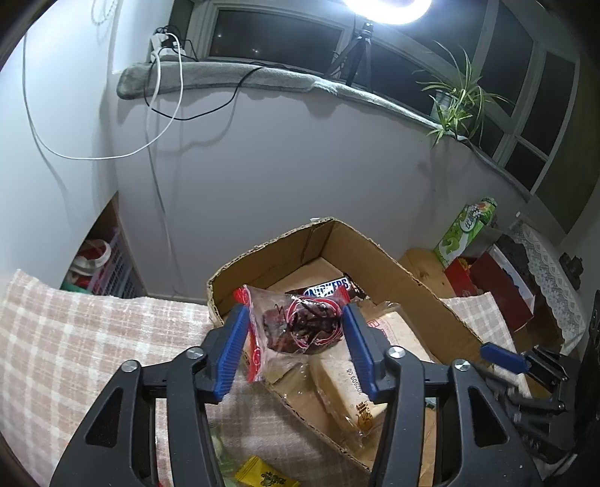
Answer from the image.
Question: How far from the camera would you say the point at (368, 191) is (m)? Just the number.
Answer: 0.585

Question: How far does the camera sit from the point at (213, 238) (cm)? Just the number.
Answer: 63.3

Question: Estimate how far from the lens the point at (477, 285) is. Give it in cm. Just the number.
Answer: 61.0

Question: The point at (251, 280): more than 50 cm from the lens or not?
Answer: No.

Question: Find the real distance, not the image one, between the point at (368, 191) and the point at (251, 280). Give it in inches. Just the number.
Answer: 18.9

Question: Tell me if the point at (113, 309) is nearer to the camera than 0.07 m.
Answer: No.

